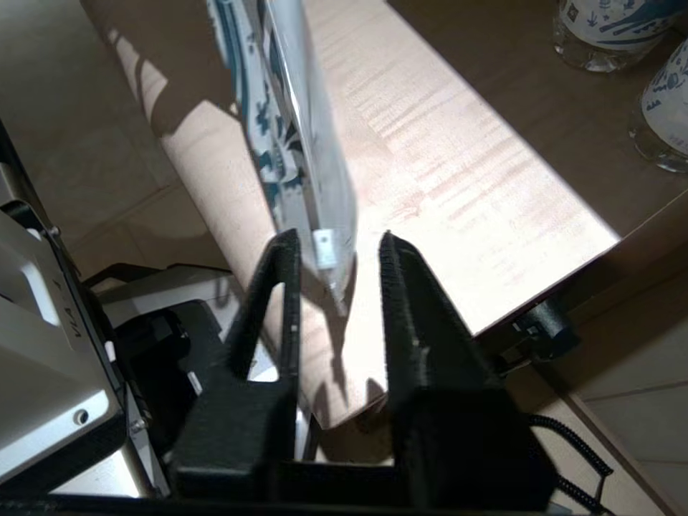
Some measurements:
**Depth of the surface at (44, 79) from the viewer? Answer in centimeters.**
137.9 cm

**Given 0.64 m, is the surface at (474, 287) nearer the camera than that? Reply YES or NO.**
YES

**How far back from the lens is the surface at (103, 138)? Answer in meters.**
1.279 m

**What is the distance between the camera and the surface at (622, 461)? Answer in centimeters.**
96.6 cm

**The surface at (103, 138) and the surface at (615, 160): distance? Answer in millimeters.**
1333 mm

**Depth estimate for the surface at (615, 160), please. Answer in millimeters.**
315 mm

